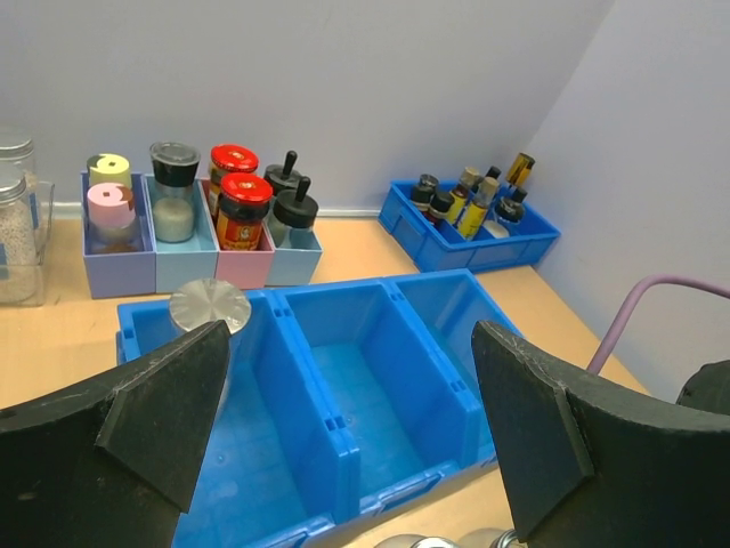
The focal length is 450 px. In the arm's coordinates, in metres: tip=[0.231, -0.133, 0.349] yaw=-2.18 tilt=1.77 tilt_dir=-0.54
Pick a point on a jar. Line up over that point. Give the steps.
Jar: pixel (246, 194)
Going straight down, the gripper lands: below the image
Error right in the image ≈ -0.086 m
Error up in the image ≈ 0.389 m
Image right, in the arm's axes = (cos(yaw), sin(yaw)) = (cos(-2.18), sin(-2.18)) = (-0.572, -0.820)
Image up, in the arm's axes = (-sin(yaw), cos(yaw)) = (0.820, -0.572)
Move = error right × image right + error up × image up = -0.086 × (-0.572, -0.820) + 0.389 × (0.820, -0.572) = (0.368, -0.152) m
Goal = tip + move = (0.231, -0.133) + (0.368, -0.152) = (0.599, -0.285) m
Distance to move = √(0.368² + (-0.152)²) = 0.398 m
Lined up already (within 0.02 m)? 0.398 ≥ 0.02, so no
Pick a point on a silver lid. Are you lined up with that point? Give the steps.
Silver lid: pixel (207, 299)
Going straight down, the gripper lands: below the image
Error right in the image ≈ -0.079 m
Error up in the image ≈ 0.181 m
Image right, in the arm's axes = (cos(yaw), sin(yaw)) = (cos(-2.18), sin(-2.18)) = (-0.572, -0.820)
Image up, in the arm's axes = (-sin(yaw), cos(yaw)) = (0.820, -0.572)
Move = error right × image right + error up × image up = -0.079 × (-0.572, -0.820) + 0.181 × (0.820, -0.572) = (0.194, -0.039) m
Goal = tip + move = (0.231, -0.133) + (0.194, -0.039) = (0.425, -0.172) m
Distance to move = √(0.194² + (-0.039)²) = 0.198 m
Lined up (within 0.02 m)? 0.198 ≥ 0.02, so no
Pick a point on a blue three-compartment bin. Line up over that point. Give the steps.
Blue three-compartment bin: pixel (354, 410)
Going straight down, the gripper lands: below the image
Error right in the image ≈ 0.103 m
Error up in the image ≈ 0.213 m
Image right, in the arm's axes = (cos(yaw), sin(yaw)) = (cos(-2.18), sin(-2.18)) = (-0.572, -0.820)
Image up, in the arm's axes = (-sin(yaw), cos(yaw)) = (0.820, -0.572)
Move = error right × image right + error up × image up = 0.103 × (-0.572, -0.820) + 0.213 × (0.820, -0.572) = (0.116, -0.206) m
Goal = tip + move = (0.231, -0.133) + (0.116, -0.206) = (0.347, -0.339) m
Distance to move = √(0.116² + (-0.206)²) = 0.236 m
Lined up already (within 0.02 m)? 0.236 ≥ 0.02, so no
